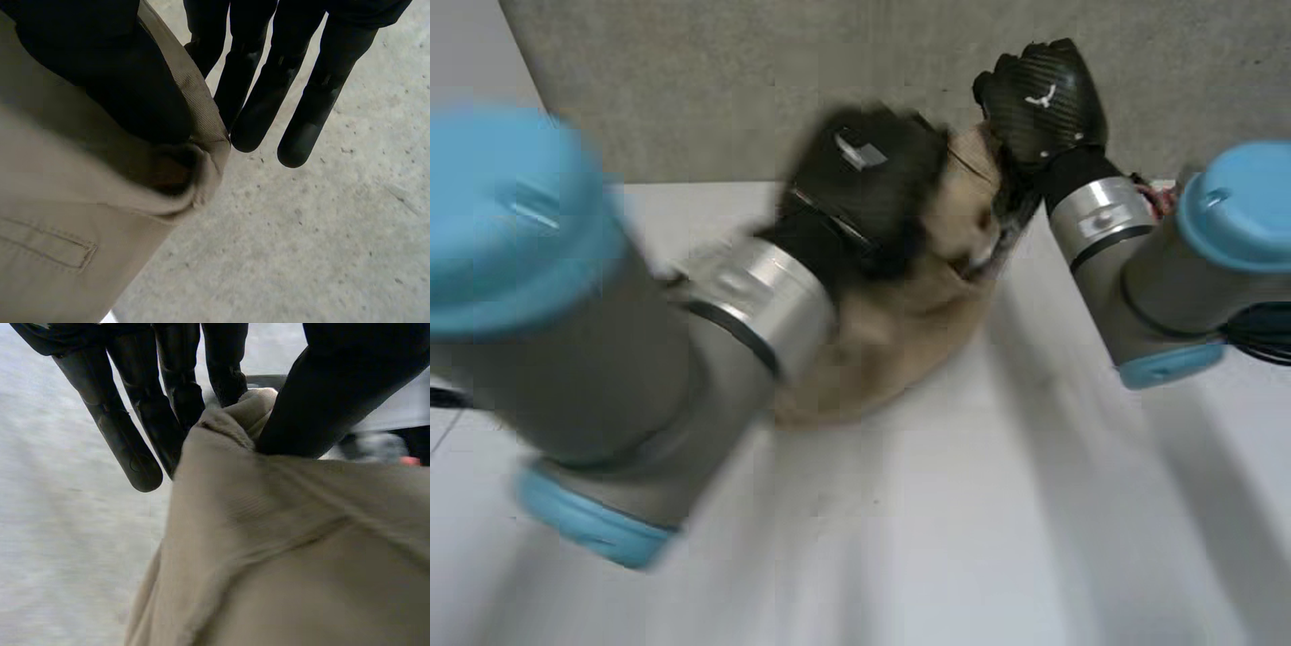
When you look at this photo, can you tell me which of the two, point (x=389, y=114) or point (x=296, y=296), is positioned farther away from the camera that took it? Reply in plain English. Farther: point (x=389, y=114)
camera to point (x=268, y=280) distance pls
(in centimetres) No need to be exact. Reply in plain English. Roughly 49 centimeters.
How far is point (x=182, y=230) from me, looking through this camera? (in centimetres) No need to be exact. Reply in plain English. Close to 55 centimeters.
